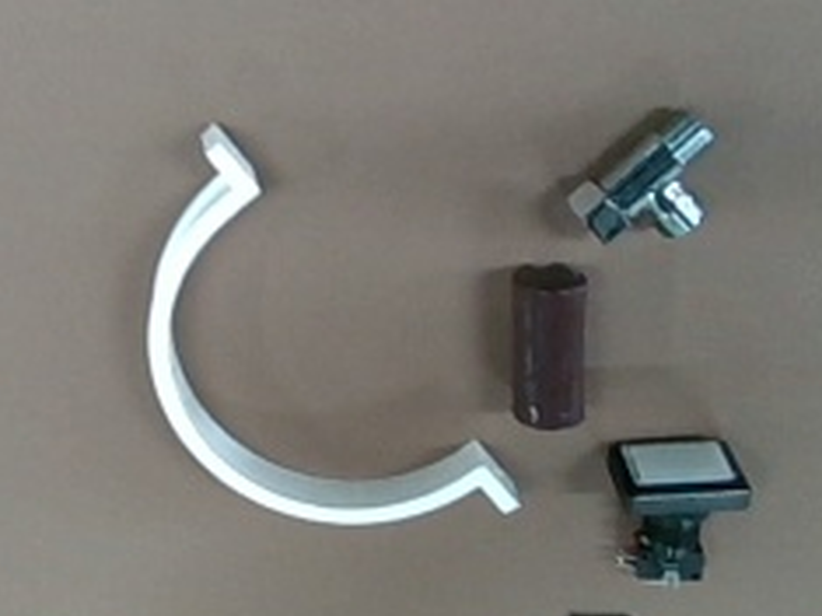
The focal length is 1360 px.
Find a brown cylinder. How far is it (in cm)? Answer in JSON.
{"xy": [543, 292], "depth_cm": 52.8}
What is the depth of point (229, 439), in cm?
56.8
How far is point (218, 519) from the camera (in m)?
0.583
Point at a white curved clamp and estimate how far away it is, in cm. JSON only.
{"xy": [435, 484], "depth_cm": 56.2}
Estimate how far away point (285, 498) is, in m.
0.556
